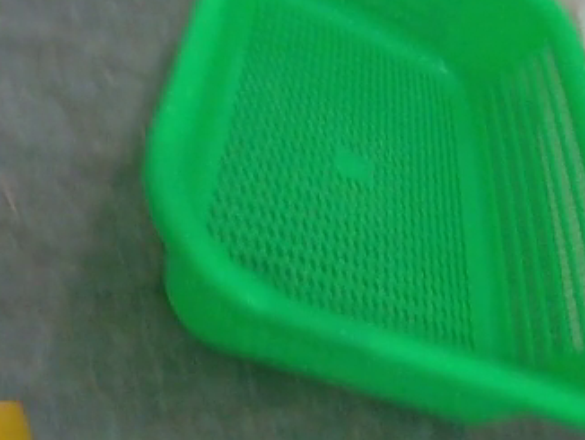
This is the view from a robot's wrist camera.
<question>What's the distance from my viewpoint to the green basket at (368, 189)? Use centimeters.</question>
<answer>44 cm</answer>
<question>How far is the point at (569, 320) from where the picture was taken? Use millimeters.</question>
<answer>379 mm</answer>
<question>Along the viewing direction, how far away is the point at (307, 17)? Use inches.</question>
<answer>21 in</answer>
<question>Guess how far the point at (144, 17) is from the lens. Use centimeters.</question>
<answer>45 cm</answer>
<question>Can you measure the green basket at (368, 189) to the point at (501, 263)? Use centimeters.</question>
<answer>10 cm</answer>
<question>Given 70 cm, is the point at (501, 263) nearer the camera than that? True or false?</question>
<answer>true</answer>
